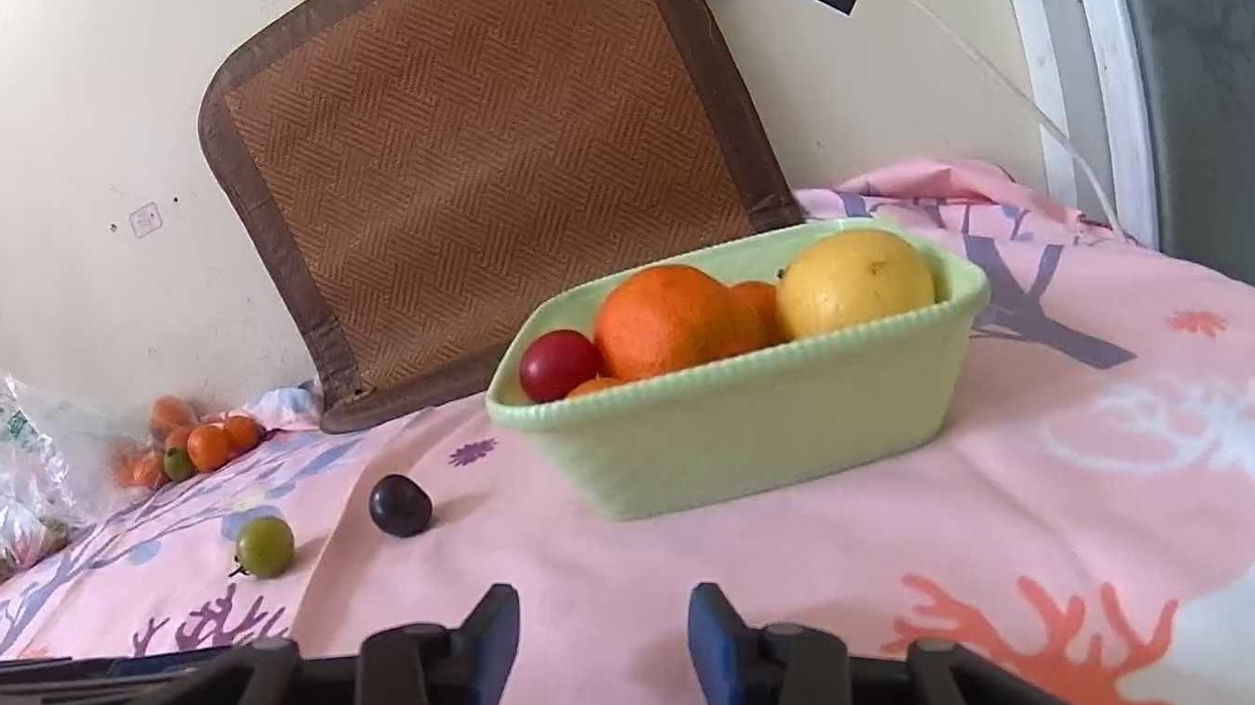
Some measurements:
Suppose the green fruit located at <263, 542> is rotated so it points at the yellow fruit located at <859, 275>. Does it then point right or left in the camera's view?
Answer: right
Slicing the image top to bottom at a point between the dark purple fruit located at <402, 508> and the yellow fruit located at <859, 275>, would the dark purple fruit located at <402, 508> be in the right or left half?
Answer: left
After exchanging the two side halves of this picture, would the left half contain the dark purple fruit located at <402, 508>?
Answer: no
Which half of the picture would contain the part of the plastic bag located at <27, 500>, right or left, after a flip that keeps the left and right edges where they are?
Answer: left
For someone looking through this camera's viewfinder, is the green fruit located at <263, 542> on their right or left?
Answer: left
